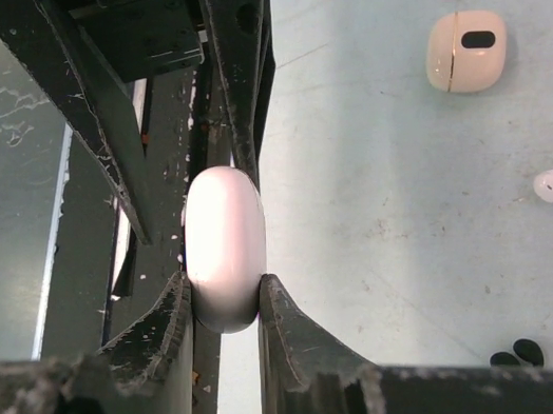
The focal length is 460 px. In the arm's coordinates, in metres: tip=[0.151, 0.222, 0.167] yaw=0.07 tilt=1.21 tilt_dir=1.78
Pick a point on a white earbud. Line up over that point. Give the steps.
White earbud: at (550, 184)
Going straight down, the gripper lands at: (227, 284)
Error right in the picture: about 0.140 m
Error up in the picture: about 0.072 m
Picture right, in the arm's axes = (cos(yaw), sin(yaw)) = (cos(0.07), sin(0.07)) = (0.998, 0.070)
Picture up, in the arm's axes = (-sin(yaw), cos(yaw)) = (-0.070, 0.998)
Move = error right * picture right + error up * picture up = 0.140 * (0.998, 0.070) + 0.072 * (-0.070, 0.998) = (0.135, 0.082) m
Goal = tip + move = (0.151, 0.222) + (0.135, 0.082) = (0.286, 0.304) m
Length of the move = sqrt(0.135^2 + 0.082^2) = 0.158 m
Lined up before the move (within 0.02 m)? 0.158 >= 0.02, so no
